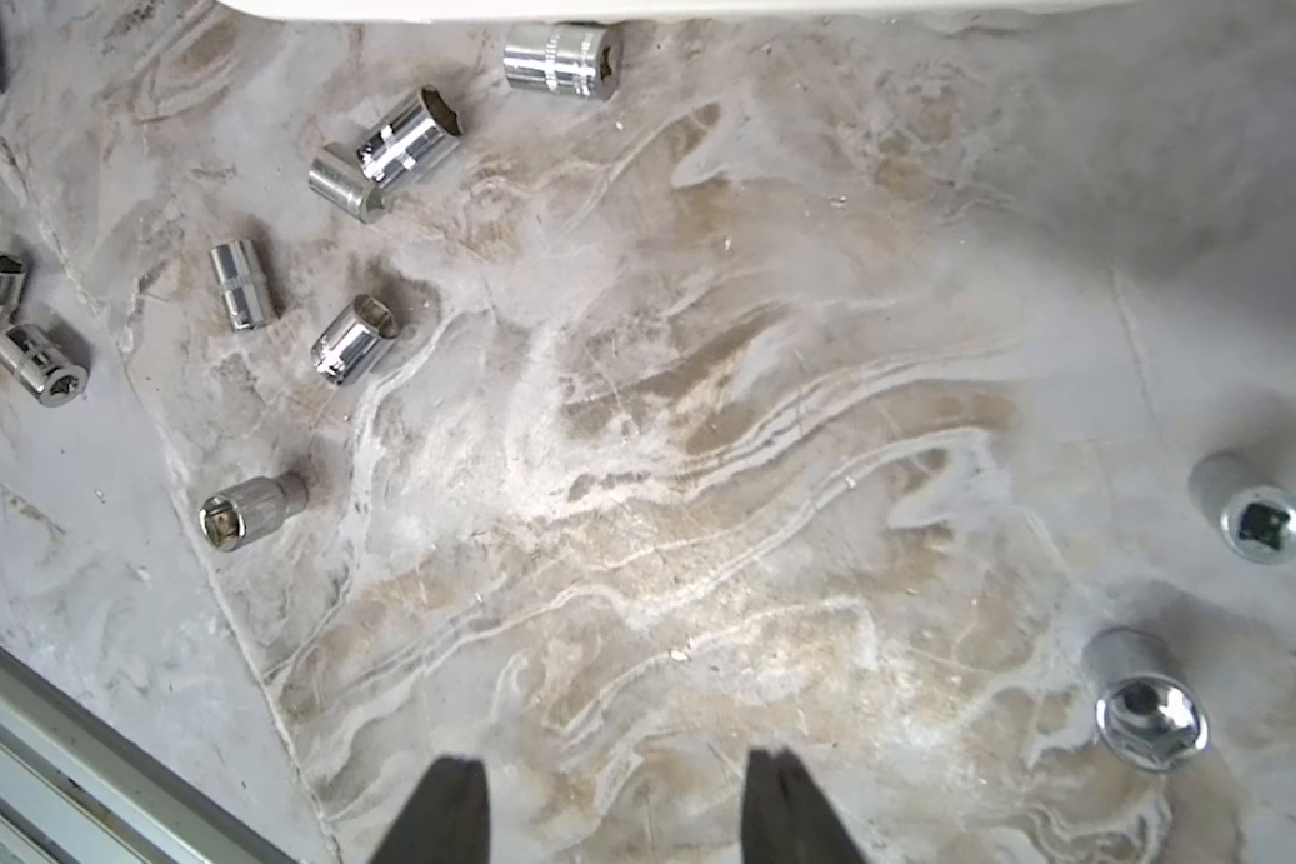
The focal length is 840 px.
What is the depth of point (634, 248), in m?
0.218
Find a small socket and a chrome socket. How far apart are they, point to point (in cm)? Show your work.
Small socket: pixel (48, 373), depth ≈ 28.6 cm
Chrome socket: pixel (365, 326), depth ≈ 23.5 cm
Gap in the image plane ≈ 12.4 cm
Depth gap = 28.6 − 23.5 = 5.1 cm
Distance = √(gap in the image plane² + depth gap²) = √(12.4² + 5.1²) = 13.4 cm
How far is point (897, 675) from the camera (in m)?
0.205
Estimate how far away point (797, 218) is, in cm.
20.3
